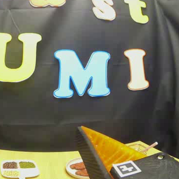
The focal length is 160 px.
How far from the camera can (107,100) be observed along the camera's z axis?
3.065 feet

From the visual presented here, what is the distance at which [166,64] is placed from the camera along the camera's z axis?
3.575 feet

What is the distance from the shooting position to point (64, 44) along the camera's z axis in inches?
33.05

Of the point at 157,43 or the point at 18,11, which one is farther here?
the point at 157,43

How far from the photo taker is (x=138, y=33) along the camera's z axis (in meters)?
1.049

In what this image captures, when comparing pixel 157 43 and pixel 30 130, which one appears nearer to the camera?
pixel 30 130

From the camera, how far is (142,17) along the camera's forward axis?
3.555ft

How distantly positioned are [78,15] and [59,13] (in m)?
0.123

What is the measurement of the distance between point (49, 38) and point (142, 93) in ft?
2.284

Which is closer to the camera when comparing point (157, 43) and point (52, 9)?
point (52, 9)

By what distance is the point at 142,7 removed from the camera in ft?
3.594

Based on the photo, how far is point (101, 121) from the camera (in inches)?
36.31

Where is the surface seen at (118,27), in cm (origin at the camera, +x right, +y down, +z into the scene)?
(21.2, -45.0, 98.6)

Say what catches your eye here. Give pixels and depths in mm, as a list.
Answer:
- divided dish (19, 169): 492 mm
- plate (78, 169): 565 mm

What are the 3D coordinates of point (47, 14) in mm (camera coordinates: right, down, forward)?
(-224, -498, 812)

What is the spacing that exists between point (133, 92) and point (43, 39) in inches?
25.86

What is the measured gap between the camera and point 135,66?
1017 mm

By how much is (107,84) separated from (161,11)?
890 mm
